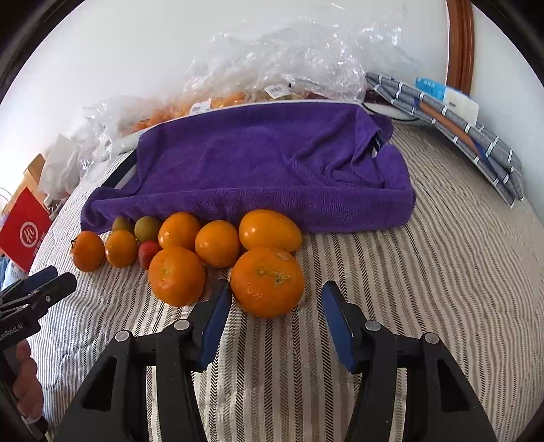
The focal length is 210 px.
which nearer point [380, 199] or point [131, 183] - point [380, 199]
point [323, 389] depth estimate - 8.7cm
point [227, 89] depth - 35.0cm
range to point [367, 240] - 14.4cm
